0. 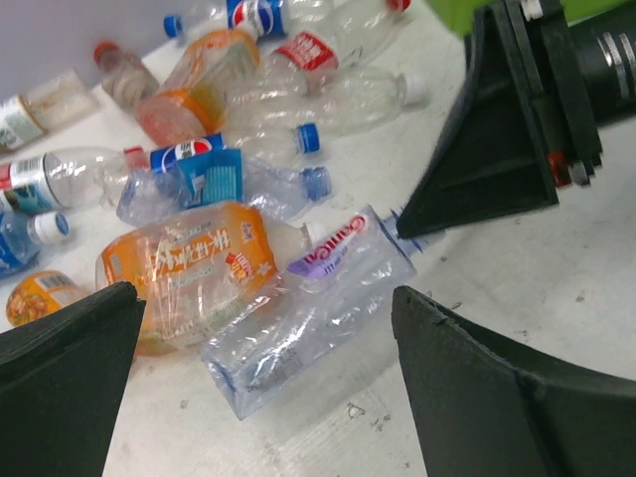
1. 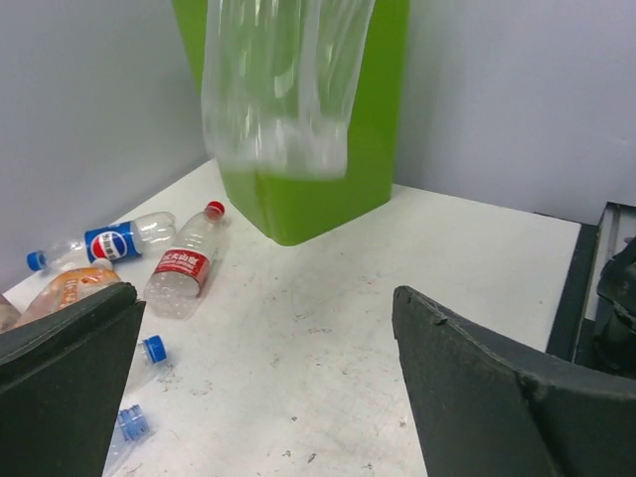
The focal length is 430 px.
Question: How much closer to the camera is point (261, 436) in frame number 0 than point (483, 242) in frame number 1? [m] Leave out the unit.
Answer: 0.317

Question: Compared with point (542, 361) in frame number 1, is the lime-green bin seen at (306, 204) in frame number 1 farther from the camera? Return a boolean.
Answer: true

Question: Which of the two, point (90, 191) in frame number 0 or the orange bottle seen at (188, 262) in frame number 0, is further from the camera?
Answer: point (90, 191) in frame number 0

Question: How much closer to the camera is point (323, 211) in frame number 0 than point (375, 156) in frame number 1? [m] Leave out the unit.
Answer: 0.242

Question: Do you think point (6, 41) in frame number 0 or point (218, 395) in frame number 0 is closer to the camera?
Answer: point (218, 395) in frame number 0

